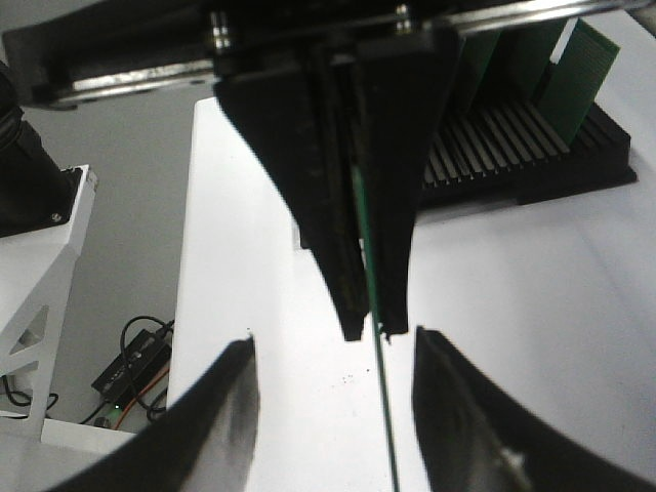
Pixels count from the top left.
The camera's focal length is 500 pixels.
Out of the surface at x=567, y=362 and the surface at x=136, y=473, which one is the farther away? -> The surface at x=567, y=362
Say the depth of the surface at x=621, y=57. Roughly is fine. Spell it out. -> Forty-six centimetres
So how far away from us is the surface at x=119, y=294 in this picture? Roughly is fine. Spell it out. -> One hundred fifty-three centimetres
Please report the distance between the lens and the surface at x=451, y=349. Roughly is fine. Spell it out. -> Ten centimetres
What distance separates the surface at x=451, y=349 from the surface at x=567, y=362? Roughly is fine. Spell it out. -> Twenty-four centimetres
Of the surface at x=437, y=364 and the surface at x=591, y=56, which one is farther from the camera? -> The surface at x=591, y=56
